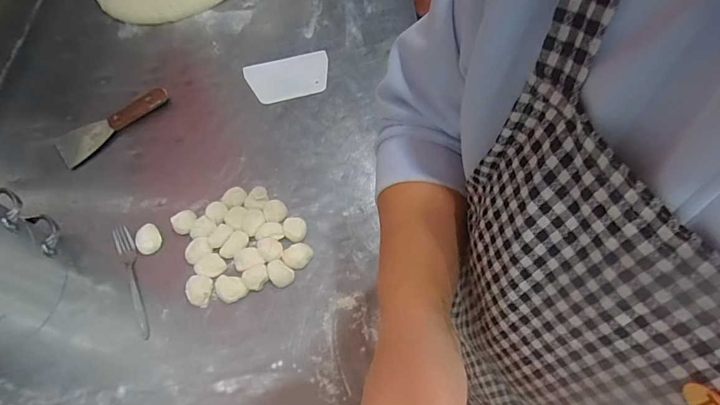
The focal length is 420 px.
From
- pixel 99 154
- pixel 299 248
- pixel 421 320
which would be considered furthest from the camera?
pixel 99 154

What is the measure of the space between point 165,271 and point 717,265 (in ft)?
1.902

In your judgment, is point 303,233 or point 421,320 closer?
point 421,320

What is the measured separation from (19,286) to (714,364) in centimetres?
69.2

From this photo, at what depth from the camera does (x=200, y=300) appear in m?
0.541

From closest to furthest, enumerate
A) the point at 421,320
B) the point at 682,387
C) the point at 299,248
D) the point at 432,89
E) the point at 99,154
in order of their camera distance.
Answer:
1. the point at 682,387
2. the point at 421,320
3. the point at 432,89
4. the point at 299,248
5. the point at 99,154

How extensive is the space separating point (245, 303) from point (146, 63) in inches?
19.91

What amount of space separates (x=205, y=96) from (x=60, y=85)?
26.2 cm

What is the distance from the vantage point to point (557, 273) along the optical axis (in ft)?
0.733

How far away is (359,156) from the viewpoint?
655 mm

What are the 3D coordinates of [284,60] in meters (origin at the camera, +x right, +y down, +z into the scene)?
(-0.141, -0.263, 0.774)

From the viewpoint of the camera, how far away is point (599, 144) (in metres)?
0.187

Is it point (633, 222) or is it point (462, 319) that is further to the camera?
point (462, 319)

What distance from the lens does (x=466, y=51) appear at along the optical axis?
25.1 cm

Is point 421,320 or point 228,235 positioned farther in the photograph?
point 228,235

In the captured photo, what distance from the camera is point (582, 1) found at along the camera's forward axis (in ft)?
0.611

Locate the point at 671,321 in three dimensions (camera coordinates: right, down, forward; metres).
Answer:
(0.136, 0.052, 0.182)

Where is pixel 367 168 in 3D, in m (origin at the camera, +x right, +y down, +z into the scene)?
(0.011, -0.052, 0.641)

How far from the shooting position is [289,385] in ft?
1.622

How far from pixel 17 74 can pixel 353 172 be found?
645 mm

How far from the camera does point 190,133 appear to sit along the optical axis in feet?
2.240

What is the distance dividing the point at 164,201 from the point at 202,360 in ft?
0.777

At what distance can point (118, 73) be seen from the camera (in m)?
0.752
